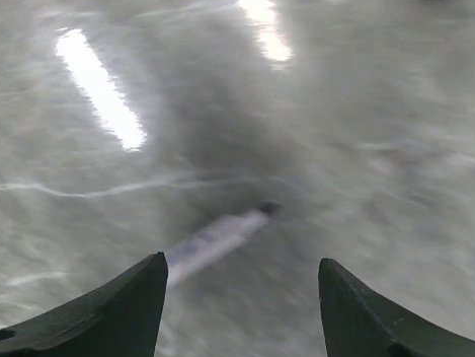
How big is the gap between the gripper tips and the white pen (mm)? Answer: The gap is 37 millimetres.
